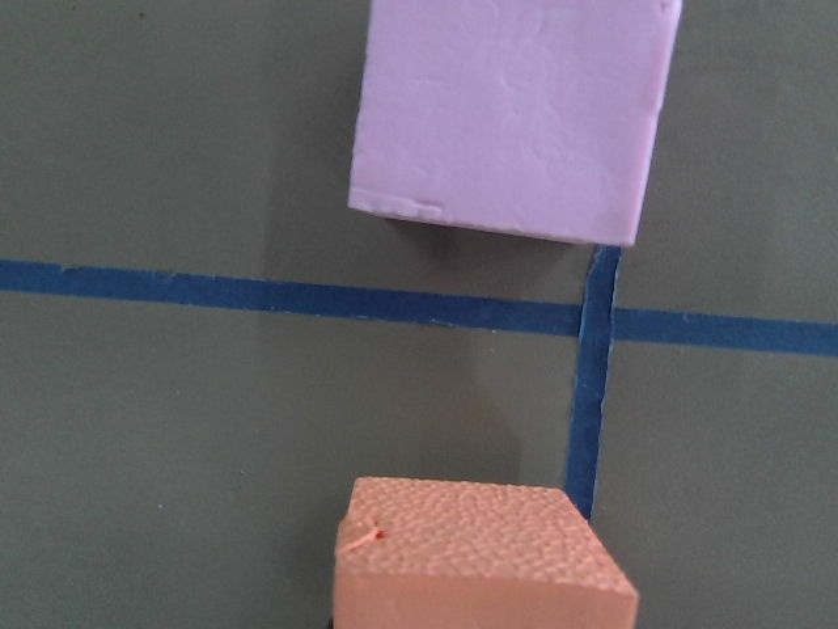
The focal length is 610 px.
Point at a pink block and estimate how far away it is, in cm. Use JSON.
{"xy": [507, 118], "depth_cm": 11.7}
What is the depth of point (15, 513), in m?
0.191
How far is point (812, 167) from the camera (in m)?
0.167
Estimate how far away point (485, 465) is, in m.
0.180
